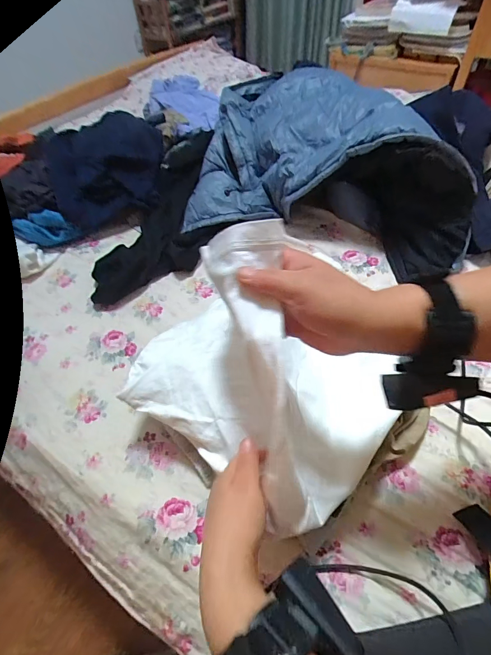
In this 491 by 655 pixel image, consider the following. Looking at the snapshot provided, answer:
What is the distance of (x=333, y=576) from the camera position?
14.54 inches

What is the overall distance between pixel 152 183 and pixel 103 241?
167mm

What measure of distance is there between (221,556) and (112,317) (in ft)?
1.555

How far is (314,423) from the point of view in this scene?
40.0cm

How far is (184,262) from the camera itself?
68.7cm

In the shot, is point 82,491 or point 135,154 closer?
point 82,491

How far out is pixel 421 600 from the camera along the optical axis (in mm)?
362

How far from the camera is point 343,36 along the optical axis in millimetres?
1205

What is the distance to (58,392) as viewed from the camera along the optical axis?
1.718ft

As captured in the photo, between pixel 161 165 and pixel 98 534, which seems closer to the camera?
pixel 98 534

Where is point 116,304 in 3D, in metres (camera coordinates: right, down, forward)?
(-0.239, -0.043, 0.648)

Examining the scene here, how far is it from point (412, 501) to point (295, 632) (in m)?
0.259

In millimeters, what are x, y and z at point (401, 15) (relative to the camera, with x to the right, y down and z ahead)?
(501, -1000, 1127)

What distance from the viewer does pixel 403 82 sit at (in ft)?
3.937

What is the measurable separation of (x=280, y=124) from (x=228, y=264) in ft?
1.984

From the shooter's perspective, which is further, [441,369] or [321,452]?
[321,452]

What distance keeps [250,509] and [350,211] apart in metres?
0.633

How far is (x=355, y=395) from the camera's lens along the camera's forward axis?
0.402 m

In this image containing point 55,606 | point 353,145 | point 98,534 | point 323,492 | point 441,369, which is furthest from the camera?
point 55,606

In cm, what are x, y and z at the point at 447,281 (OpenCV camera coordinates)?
(15.0, -3.4, 26.0)

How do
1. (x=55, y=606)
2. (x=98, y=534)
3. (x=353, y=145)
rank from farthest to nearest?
1. (x=55, y=606)
2. (x=353, y=145)
3. (x=98, y=534)

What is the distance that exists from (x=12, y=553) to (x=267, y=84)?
1.180 m

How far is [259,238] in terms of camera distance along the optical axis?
11.13 inches
